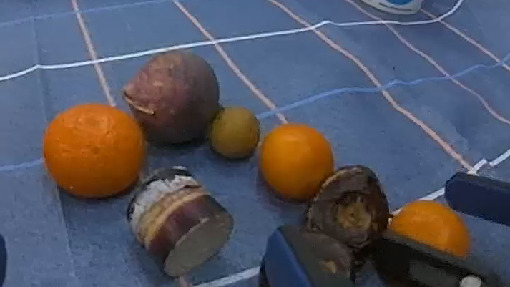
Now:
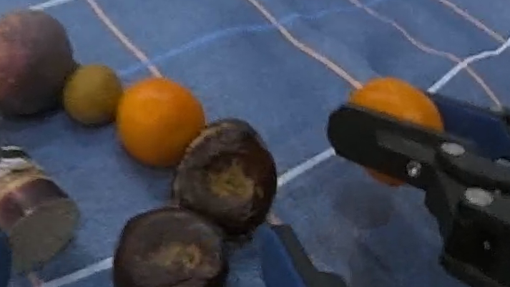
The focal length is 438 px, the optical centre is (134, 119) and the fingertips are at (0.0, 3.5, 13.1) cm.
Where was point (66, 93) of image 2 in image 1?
[213, 128]
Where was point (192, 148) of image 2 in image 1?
[326, 185]
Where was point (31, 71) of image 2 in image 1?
[190, 106]
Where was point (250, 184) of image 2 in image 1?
[368, 219]
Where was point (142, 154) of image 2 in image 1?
[283, 186]
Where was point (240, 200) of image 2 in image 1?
[359, 231]
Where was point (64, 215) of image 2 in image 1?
[222, 229]
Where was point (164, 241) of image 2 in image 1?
[308, 256]
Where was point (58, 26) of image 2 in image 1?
[210, 69]
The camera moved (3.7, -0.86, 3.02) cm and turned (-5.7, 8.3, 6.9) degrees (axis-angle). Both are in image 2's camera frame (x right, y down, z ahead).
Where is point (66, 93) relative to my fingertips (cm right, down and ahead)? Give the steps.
Match in image 1: (213, 128)
Lens distortion: small
Corrected for the turn = (213, 128) rotated by (5.7, -8.3, -6.9) degrees = (147, 79)
Parallax in x = 147 - 66 = 81 px
Pixels from centre = 147 - 134 = 13 px
Depth = (focal length × move right - pixels from centre × move ahead) / parallax = (438 × 3.7 - 13 × 3.02) / 81 = (1620.6 - 39.26) / 81 = 1581.34 / 81 = 19.5 cm
Right of the camera = (x - centre x) × depth / focal length = (66 - 134) × 19.5 / 438 = -3.0 cm
Down from the camera = (y - centre y) × depth / focal length = (93 - 119) × 19.5 / 438 = -1.2 cm
Offset = (right, down, depth) - fingertips = (-3.0, -1.2, 19.5) - (0.0, 3.5, 13.1) = (-3.0, -4.7, 6.4) cm
Between the fingers? no
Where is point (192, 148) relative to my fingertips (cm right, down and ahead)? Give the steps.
Match in image 1: (326, 185)
Lens distortion: too large to triangulate
Estimated depth ≈ 14.9 cm
Right of the camera = (x - centre x) × depth / focal length = (192 - 134) × 14.9 / 438 = 2.0 cm
Down from the camera = (y - centre y) × depth / focal length = (148 - 119) × 14.9 / 438 = 1.0 cm
Offset = (right, down, depth) - fingertips = (2.0, 1.0, 14.9) - (0.0, 3.5, 13.1) = (2.0, -2.5, 1.8) cm
Between the fingers? no
